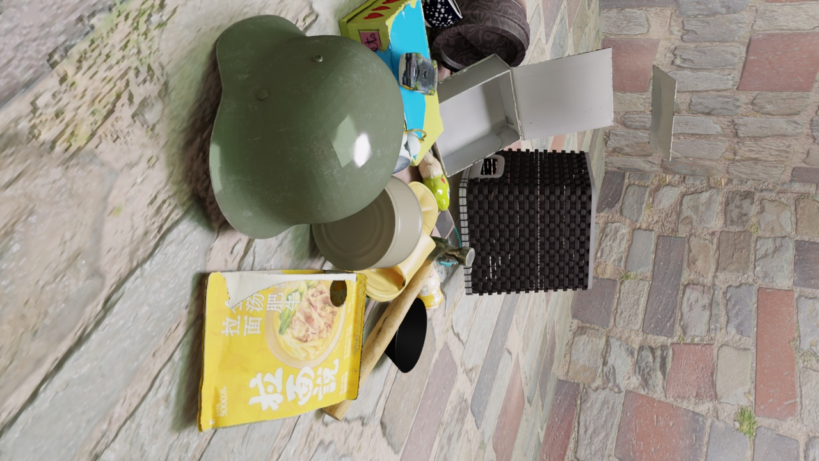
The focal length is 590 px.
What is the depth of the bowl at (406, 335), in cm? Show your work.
Endpoints: (425, 306), (393, 363)
Physical size ≈ 10.7 cm
Size in pixels = √((425 - 393)² + (363 - 306)²) = 65 px
Distance = focal length · physical size / size in pixels = 590 · 10.7 / 65 = 97.1 cm
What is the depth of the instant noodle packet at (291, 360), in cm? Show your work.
Endpoints: (202, 348), (361, 348)
Physical size ≈ 18.2 cm
Size in pixels = 361 - 202 = 159 px
Distance = focal length · physical size / size in pixels = 590 · 18.2 / 159 = 67.5 cm
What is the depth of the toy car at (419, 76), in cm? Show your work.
Endpoints: (418, 52), (418, 92)
Physical size ≈ 5.3 cm
Size in pixels = 92 - 52 = 40 px
Distance = focal length · physical size / size in pixels = 590 · 5.3 / 40 = 78.2 cm
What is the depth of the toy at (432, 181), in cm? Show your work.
Endpoints: (424, 155), (447, 209)
Physical size ≈ 10.3 cm
Size in pixels = √((447 - 424)² + (209 - 155)²) = 59 px
Distance = focal length · physical size / size in pixels = 590 · 10.3 / 59 = 103.0 cm
